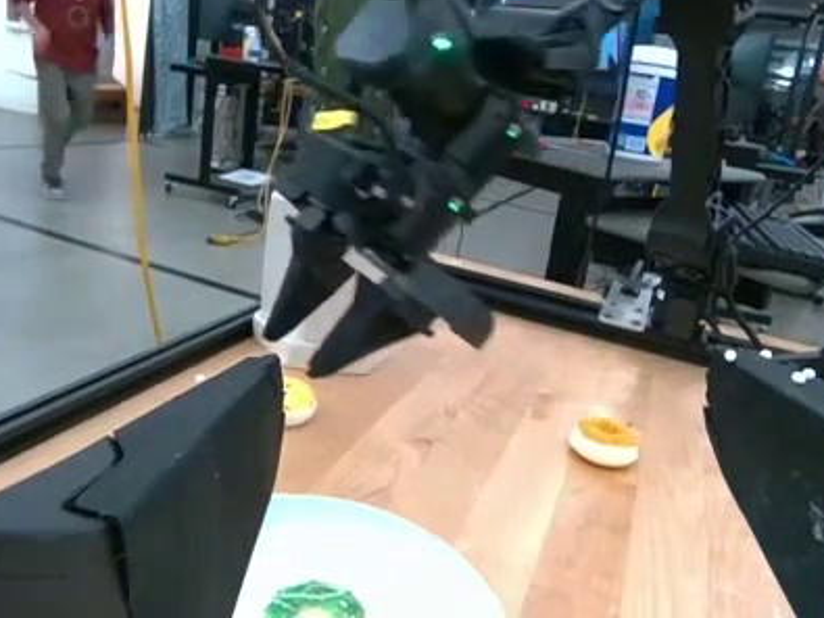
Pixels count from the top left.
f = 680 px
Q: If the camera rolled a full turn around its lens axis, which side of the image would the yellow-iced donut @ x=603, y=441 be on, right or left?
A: right
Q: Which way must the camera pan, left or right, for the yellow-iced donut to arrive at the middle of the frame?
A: right
